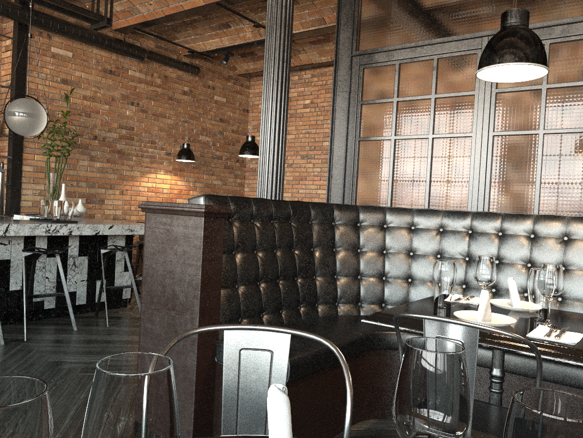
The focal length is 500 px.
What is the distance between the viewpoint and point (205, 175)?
8.56 m

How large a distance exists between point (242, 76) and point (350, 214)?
21.0ft

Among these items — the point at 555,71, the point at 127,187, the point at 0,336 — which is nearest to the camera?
the point at 555,71

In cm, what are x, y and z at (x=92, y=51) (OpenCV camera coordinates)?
(-267, -224, 678)

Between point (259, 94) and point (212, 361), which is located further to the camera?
point (259, 94)

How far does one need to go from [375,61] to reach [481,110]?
979 mm

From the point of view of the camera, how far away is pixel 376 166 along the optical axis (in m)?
4.12

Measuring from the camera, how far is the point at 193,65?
7941mm

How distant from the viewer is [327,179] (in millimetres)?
4335

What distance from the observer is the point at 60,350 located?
3780 millimetres

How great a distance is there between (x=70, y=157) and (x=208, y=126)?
2.55m

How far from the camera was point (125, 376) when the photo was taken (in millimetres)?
453

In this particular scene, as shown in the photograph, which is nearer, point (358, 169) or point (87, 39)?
point (358, 169)

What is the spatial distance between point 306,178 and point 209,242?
627 centimetres

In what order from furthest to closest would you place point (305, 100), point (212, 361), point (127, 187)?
point (305, 100) > point (127, 187) > point (212, 361)

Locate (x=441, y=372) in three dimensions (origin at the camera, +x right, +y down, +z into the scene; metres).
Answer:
(0.17, 0.18, 0.58)

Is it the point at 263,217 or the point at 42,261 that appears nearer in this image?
the point at 263,217

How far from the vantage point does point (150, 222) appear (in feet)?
8.42

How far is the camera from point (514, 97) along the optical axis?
3.50m

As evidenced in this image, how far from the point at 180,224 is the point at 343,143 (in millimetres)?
2204

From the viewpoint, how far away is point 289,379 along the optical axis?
7.21ft

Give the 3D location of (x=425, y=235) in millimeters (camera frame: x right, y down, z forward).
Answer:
(881, 110, 3317)

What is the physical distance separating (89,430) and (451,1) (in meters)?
4.02
